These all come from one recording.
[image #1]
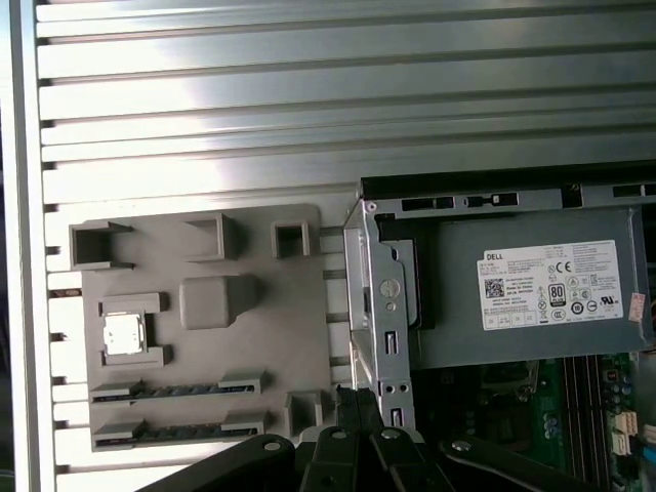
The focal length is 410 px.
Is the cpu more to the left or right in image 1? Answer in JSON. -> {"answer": "left"}
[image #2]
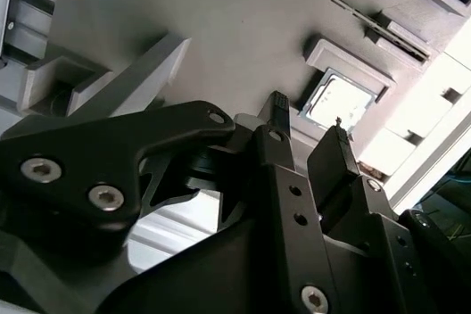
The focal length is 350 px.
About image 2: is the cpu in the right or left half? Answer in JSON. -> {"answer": "right"}
